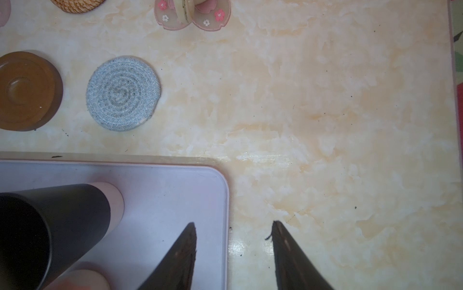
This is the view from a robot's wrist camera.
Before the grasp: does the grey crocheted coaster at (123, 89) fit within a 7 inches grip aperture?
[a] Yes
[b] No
[a] Yes
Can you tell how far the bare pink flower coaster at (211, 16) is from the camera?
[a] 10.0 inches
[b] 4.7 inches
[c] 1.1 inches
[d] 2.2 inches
[a] 10.0 inches
